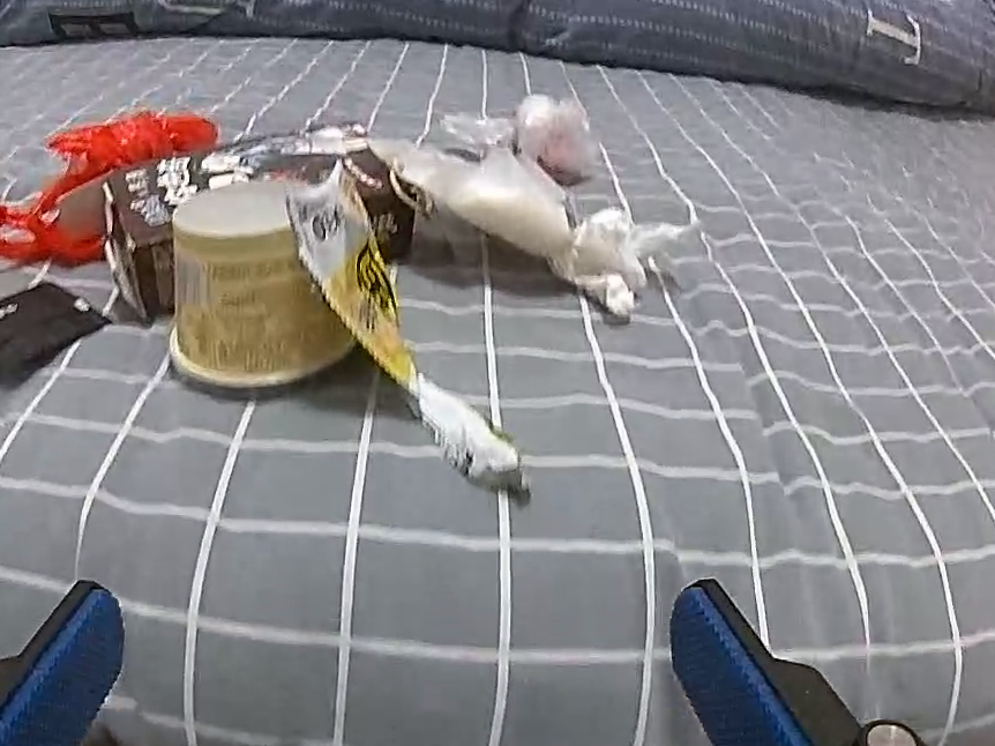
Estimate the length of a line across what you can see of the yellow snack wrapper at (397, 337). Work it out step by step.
True size ≈ 13.1 cm
Opposite edges: (304, 188), (492, 488)
Size in the image = √((492 − 304)² + (488 − 188)²) = 354 px
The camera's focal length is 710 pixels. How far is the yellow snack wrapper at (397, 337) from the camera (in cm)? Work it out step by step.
Depth = focal length × true size / size in the image = 710 × 13.1 / 354 = 26.3 cm
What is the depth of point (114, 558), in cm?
22.5
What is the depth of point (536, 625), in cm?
21.3
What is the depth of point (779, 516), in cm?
24.4
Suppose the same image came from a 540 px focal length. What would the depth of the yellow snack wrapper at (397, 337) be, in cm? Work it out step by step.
Depth = focal length × true size / size in the image = 540 × 13.1 / 354 = 20.0 cm
